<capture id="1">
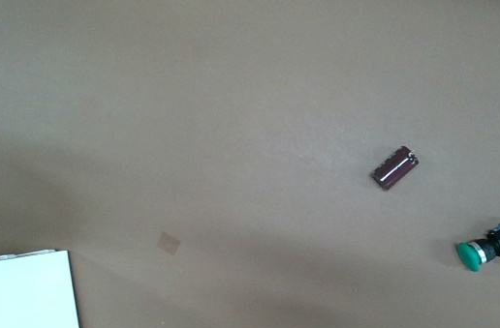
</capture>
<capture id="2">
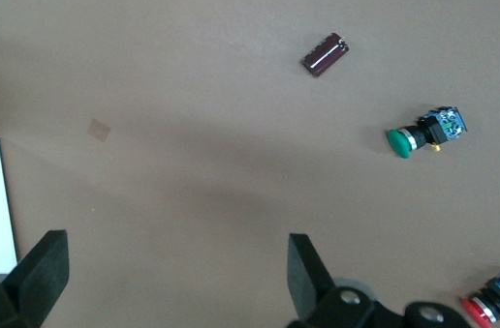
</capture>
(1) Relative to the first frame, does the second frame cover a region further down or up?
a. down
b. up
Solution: a.
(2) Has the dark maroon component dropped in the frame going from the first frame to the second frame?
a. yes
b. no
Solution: b.
